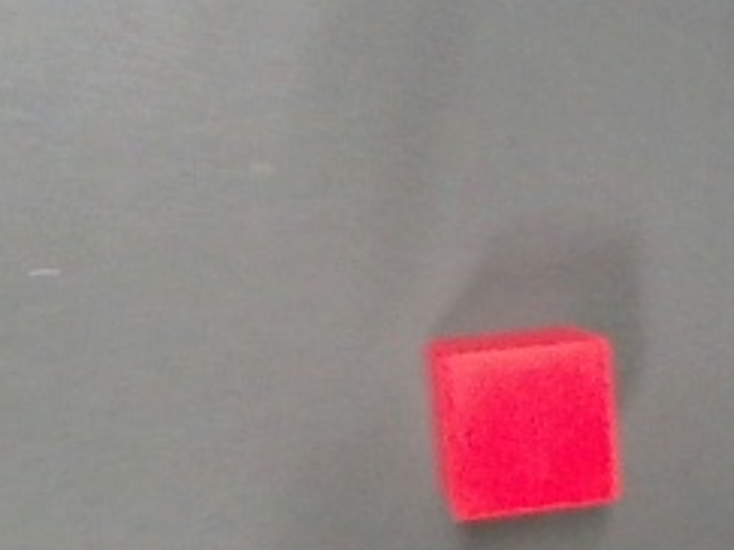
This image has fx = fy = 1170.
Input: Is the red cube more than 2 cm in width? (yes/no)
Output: yes
